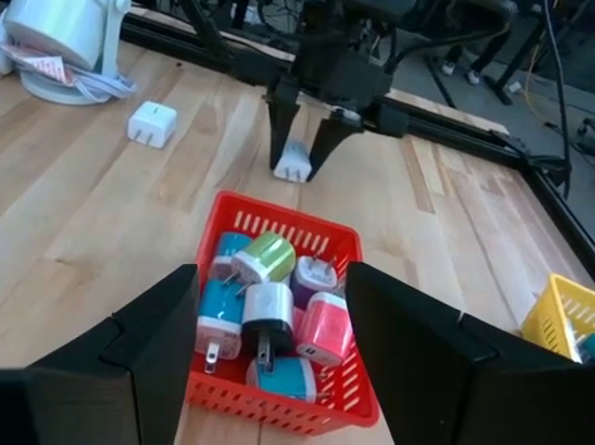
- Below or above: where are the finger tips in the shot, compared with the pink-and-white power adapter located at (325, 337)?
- The finger tips appear above the pink-and-white power adapter located at (325, 337) in the shot.
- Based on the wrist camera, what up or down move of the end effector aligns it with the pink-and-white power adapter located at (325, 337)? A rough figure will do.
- 4 inches down.
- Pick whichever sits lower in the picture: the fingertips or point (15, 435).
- Point (15, 435) is lower in the picture.
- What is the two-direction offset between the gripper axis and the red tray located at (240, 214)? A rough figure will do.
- 1 inch to the left / 2 inches down.
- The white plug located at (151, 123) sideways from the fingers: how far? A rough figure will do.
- 4 inches to the left.
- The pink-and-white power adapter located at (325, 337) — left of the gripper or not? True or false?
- False.
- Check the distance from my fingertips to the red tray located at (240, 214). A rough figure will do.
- 8 inches.
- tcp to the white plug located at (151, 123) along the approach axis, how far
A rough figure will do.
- 13 inches.
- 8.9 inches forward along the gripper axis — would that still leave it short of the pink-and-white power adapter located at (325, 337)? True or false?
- False.
